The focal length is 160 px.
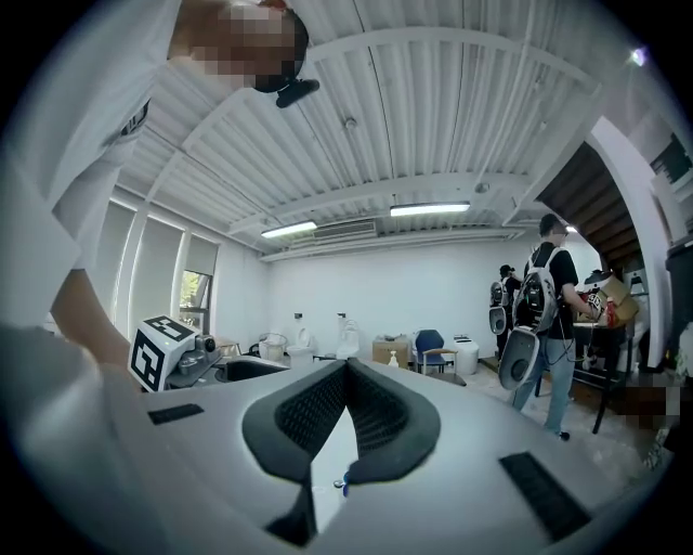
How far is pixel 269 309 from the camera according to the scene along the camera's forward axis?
421.6cm

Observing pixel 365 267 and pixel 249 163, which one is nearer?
pixel 249 163

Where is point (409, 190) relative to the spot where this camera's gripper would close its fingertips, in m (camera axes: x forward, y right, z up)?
(1.831, 0.823, 1.201)

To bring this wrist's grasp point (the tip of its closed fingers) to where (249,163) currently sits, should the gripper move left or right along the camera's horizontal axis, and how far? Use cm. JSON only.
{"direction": "left", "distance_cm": 121.8}

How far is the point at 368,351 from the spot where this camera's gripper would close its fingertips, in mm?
3540

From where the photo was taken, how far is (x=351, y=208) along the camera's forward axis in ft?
8.968

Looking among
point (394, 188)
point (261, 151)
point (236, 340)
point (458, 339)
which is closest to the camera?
point (261, 151)

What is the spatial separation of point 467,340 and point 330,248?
10.672 ft

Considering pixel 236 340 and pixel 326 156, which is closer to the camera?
pixel 326 156

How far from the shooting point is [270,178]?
6.371ft

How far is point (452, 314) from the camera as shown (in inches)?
113.93

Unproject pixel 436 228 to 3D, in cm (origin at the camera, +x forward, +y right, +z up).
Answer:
(330.4, 197.9, 109.3)

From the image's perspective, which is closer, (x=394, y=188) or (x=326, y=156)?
(x=326, y=156)

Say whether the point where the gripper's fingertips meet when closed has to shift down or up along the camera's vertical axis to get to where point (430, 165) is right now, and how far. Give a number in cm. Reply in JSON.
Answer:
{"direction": "up", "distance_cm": 147.2}

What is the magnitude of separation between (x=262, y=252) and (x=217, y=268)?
1235mm

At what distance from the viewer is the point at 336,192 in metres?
2.236

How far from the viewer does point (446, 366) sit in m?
2.587

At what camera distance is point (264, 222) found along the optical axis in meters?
2.401

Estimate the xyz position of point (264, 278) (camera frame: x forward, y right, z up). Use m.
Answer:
(4.212, -2.279, -0.020)

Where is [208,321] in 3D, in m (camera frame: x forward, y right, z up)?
(2.856, -3.017, -0.954)

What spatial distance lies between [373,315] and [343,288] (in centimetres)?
88.0

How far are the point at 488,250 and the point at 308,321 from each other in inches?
172.21

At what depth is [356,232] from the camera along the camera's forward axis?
3.027 metres

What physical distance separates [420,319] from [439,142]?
2.920 metres

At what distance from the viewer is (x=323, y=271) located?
152.84 inches

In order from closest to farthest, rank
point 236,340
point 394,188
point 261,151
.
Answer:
1. point 261,151
2. point 394,188
3. point 236,340

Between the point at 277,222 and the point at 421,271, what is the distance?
308.7 centimetres
